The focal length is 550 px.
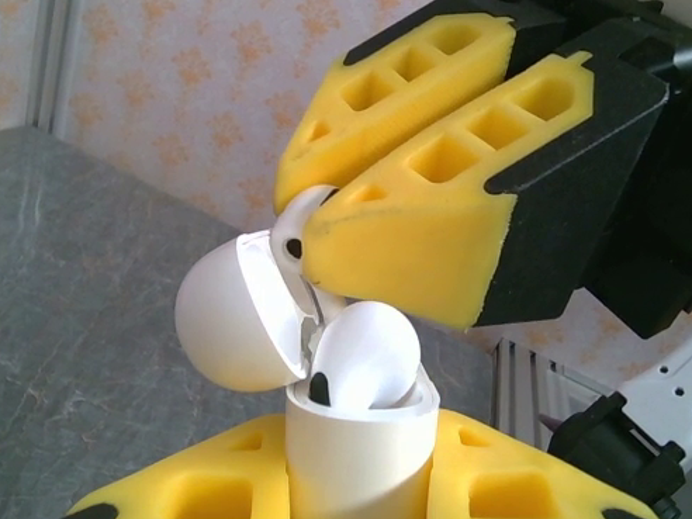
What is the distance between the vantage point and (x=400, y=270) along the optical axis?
0.11 metres

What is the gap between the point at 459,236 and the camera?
99 mm

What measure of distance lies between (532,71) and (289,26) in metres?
0.62

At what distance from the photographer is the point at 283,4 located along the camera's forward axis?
0.66 m

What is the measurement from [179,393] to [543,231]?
41.6cm

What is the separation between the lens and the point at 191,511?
2.74 inches

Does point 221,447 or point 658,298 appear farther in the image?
point 658,298

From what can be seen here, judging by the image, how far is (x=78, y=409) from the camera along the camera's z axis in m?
0.41

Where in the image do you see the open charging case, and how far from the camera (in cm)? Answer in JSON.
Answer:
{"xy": [357, 457], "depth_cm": 6.7}

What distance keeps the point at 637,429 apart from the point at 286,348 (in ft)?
1.30

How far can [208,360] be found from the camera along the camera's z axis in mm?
70

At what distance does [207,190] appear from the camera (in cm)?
78.7

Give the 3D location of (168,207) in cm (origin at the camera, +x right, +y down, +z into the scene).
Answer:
(-22.9, -6.7, 71.2)

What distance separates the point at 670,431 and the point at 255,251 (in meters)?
0.40

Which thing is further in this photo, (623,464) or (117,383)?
(117,383)

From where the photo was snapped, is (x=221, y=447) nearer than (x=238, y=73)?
Yes

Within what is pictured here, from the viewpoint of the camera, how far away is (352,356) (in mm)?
75

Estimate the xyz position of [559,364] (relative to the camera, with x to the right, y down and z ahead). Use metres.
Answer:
(0.284, 0.140, 0.738)
